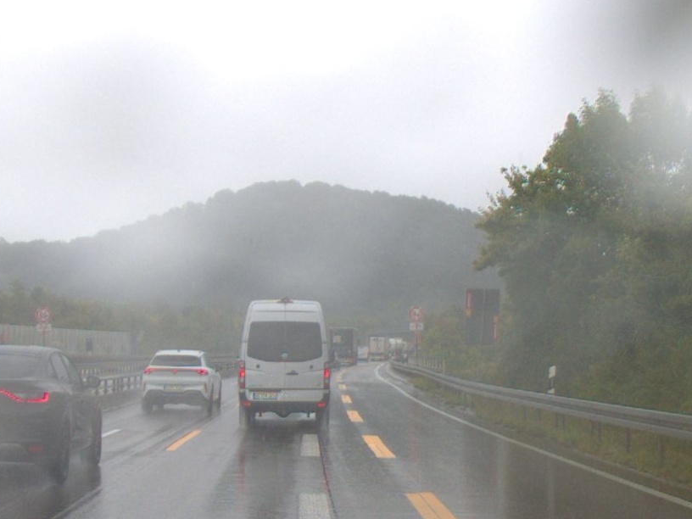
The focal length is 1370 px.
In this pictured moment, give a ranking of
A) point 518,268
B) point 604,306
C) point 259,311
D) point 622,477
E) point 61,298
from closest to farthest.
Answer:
point 622,477 → point 259,311 → point 604,306 → point 518,268 → point 61,298

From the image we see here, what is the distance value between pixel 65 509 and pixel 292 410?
13887 millimetres

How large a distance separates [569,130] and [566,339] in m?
6.72

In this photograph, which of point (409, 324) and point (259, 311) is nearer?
point (259, 311)

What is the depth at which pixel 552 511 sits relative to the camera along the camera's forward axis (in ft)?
91.2

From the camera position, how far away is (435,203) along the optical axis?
2735 inches

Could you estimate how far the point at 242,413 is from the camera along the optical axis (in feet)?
93.5

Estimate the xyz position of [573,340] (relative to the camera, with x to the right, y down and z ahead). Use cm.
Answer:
(745, 251, 4472)

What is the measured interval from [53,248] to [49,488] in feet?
176

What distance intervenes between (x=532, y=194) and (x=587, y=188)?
5.30 m

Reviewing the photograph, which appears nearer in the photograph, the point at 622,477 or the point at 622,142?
the point at 622,477

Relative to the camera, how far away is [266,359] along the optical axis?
1124 inches

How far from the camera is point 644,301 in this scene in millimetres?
35213

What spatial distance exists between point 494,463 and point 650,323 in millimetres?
34400

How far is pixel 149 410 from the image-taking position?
113 feet

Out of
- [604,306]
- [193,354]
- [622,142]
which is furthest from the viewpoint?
[622,142]

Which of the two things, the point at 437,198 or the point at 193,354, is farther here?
the point at 437,198

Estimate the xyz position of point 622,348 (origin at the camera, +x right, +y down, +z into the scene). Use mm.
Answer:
(7838, 2405, 38831)

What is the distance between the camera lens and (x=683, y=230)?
32843 millimetres

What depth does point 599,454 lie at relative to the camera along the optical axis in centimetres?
2200

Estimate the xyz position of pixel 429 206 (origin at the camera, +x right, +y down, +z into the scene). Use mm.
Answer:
(4179, -2514, 69055)

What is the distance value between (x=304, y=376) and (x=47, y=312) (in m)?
41.0

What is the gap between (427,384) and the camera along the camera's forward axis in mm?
57254
